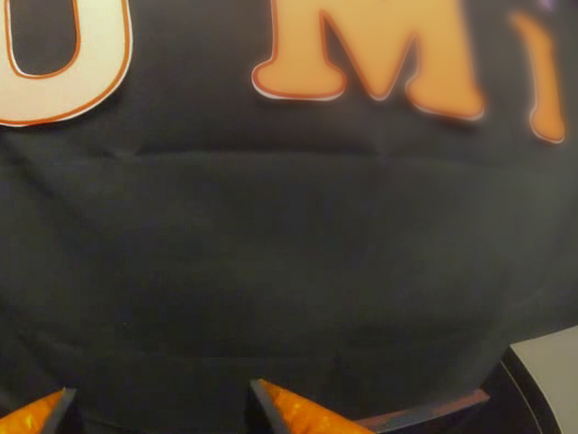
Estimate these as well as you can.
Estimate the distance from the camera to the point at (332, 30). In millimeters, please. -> 406 mm
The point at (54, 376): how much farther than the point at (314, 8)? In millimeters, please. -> 119 mm
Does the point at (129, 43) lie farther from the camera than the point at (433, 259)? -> nope
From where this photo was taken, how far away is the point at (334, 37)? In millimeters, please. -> 411 mm
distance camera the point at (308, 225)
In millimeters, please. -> 495 mm
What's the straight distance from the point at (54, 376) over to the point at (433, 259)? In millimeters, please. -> 756 mm
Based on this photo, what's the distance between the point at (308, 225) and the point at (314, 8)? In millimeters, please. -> 347 mm
